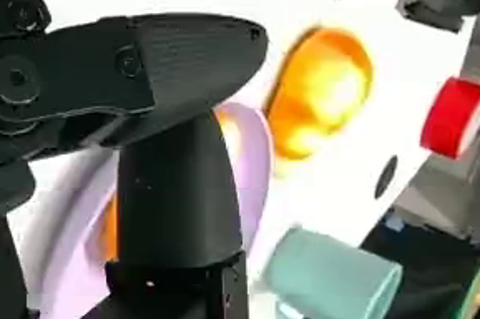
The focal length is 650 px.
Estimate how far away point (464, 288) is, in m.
1.136
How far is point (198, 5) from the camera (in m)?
0.316
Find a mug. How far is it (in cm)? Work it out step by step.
Position in the image: (331, 283)
Edge pixels: (266, 269), (384, 316)
Apparent size = √((384 - 266)² + (316 - 269)²) = 127 px
True size ≈ 11.3 cm
Depth = focal length · true size / apparent size = 650 · 11.3 / 127 = 57.8 cm
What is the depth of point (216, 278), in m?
0.119
